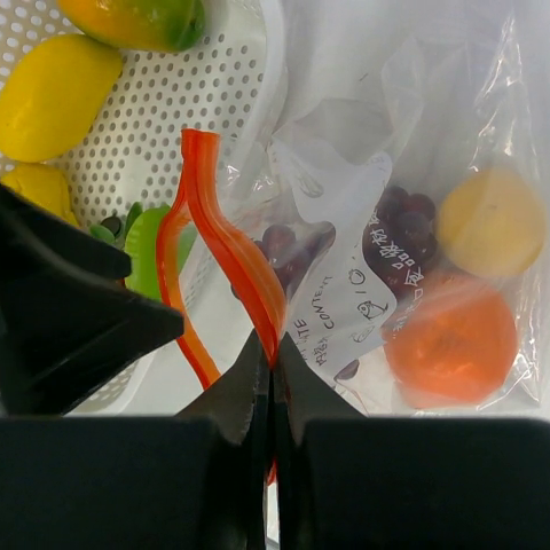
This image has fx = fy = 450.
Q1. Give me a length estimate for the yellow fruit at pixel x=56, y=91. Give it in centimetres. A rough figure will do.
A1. approx. 11 centimetres

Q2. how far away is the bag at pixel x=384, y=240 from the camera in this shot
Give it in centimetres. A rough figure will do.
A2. approx. 28 centimetres

